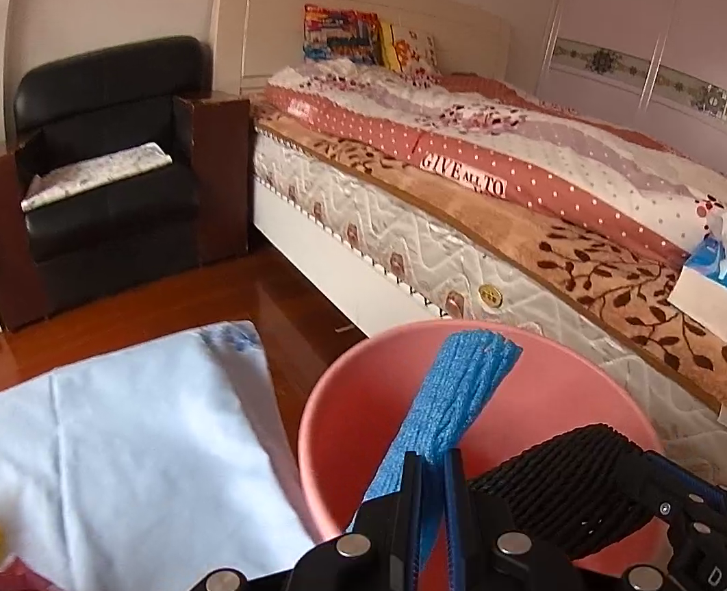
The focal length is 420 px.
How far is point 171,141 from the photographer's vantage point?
4.652 feet

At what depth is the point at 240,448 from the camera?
232mm

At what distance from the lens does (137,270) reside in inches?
47.59

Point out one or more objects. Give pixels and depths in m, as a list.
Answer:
- bed (574, 222): 0.564 m
- pink bin (328, 414): 0.242 m
- black sleeve (567, 483): 0.170 m
- black armchair (109, 168): 1.115 m
- light blue cloth (116, 442): 0.234 m
- tissue box (718, 284): 0.354 m

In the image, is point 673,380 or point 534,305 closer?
point 673,380

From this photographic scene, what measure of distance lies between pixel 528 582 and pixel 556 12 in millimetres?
3484

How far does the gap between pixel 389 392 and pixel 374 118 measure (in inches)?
30.21

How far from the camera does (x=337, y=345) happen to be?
3.642 feet

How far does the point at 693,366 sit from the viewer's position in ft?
1.19

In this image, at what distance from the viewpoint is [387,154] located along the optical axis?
0.82 m

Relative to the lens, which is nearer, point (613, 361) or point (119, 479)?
point (119, 479)

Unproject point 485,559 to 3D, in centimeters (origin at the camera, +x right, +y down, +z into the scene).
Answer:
(2.2, 5.1, 6.7)

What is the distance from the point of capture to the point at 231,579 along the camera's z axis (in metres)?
0.06

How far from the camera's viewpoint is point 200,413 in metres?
0.25

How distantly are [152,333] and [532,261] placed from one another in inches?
39.29

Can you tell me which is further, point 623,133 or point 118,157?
point 623,133

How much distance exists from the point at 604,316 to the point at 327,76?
4.125ft

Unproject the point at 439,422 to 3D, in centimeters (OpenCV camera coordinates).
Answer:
(2.3, 3.9, 12.4)
